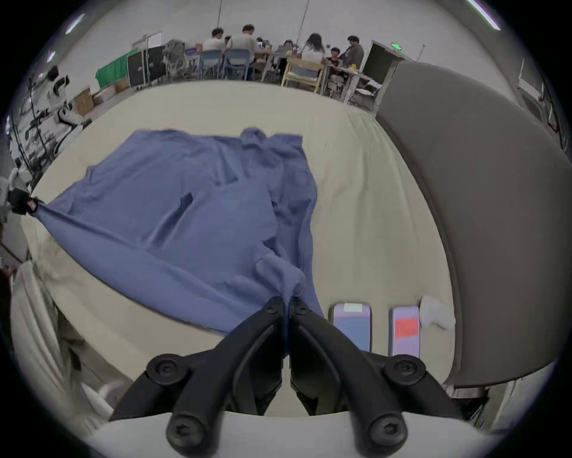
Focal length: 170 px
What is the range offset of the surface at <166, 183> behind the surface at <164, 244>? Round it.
4 centimeters
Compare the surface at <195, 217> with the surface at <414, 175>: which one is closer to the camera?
the surface at <195, 217>
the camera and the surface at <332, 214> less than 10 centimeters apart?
nope
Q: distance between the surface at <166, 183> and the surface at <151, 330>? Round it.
24 centimeters
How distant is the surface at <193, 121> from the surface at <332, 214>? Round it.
54 centimeters
